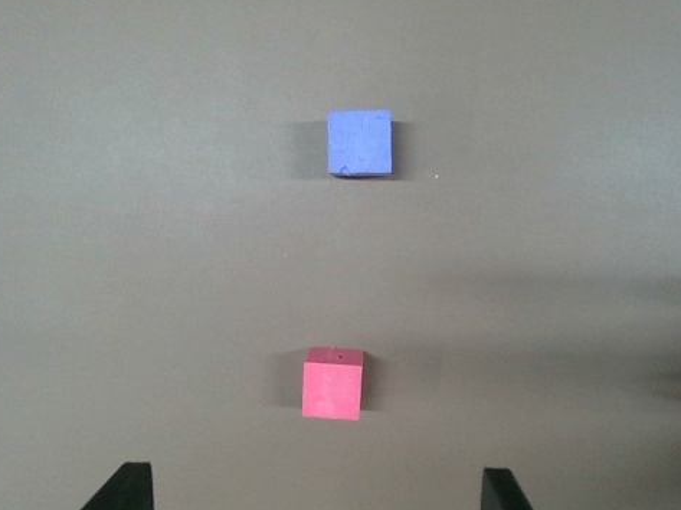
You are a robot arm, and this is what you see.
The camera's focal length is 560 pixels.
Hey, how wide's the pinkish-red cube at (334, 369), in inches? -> 2.3 inches
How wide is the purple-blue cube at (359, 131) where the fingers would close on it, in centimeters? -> 5.9 centimeters
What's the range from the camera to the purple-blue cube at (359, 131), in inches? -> 21.0 inches
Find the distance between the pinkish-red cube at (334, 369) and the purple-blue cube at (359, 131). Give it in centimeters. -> 23.6 centimeters
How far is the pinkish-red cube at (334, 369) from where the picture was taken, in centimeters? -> 56.9 centimeters
